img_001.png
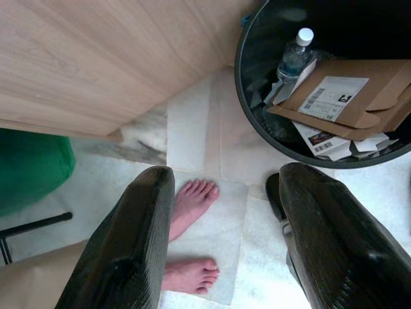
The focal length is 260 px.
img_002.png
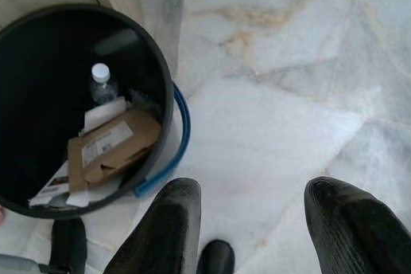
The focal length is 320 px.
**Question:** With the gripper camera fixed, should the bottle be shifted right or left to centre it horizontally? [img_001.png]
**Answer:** Left.

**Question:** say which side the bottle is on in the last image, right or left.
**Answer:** Left.

